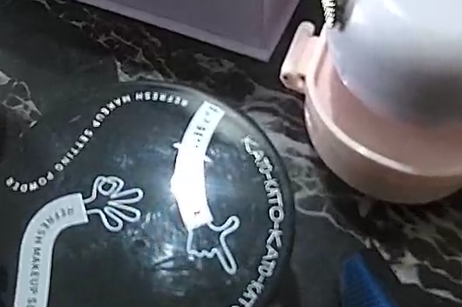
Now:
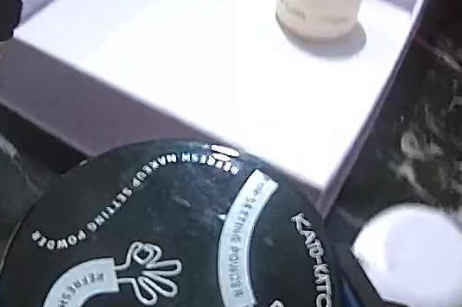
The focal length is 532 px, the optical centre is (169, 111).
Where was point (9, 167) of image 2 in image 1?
out of view
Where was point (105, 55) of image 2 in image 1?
out of view
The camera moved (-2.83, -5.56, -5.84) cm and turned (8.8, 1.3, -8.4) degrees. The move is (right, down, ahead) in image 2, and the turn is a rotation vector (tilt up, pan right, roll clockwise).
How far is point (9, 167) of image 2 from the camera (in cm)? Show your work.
Same point in image 1: out of view, so can't triangulate
Depth by eye ≈ 26.2 cm
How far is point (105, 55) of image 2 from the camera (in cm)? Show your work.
Same point in image 1: out of view, so can't triangulate
Depth by eye ≈ 31.2 cm
